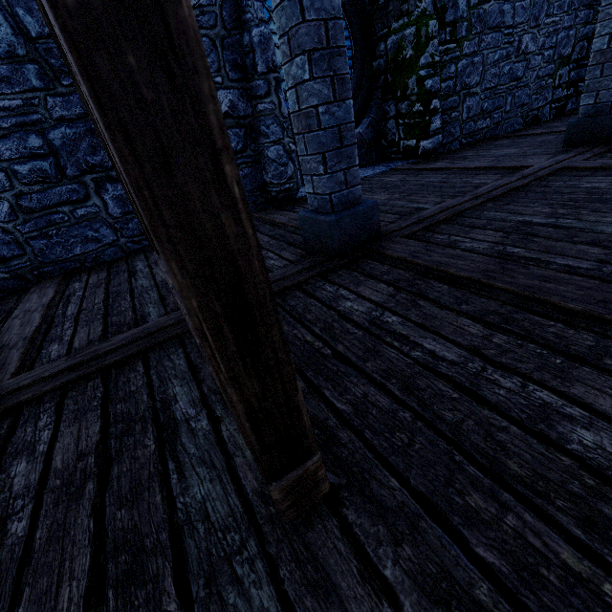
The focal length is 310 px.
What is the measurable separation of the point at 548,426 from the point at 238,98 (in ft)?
16.5

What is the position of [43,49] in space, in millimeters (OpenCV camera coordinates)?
(-2813, -2752, 3279)

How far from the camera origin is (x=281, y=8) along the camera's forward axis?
6.67ft

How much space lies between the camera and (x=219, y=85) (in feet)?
13.7

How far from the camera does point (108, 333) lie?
7.51 ft

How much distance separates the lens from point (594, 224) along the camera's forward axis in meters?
2.29

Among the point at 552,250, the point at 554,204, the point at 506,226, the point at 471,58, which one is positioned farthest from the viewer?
the point at 471,58

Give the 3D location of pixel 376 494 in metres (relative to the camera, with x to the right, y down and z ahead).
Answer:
(0.22, 0.59, 0.96)

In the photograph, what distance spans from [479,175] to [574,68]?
724 centimetres

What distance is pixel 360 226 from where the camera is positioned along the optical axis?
2.63 m

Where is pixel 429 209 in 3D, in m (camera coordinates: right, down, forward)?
(1.30, -1.01, 3.22)

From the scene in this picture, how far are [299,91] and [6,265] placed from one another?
4052 mm

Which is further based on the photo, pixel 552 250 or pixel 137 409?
pixel 552 250

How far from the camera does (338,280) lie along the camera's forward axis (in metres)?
2.33

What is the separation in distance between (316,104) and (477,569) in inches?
100

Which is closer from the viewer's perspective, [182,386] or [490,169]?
[182,386]

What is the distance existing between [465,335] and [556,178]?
3.25 meters

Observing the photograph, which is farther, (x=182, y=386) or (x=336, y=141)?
(x=336, y=141)

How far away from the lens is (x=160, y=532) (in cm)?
100

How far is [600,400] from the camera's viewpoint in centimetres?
109

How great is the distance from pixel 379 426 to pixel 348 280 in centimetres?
129

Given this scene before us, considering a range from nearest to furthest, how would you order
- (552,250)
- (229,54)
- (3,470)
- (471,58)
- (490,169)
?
(3,470)
(552,250)
(229,54)
(490,169)
(471,58)

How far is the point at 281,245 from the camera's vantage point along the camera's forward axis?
330 cm
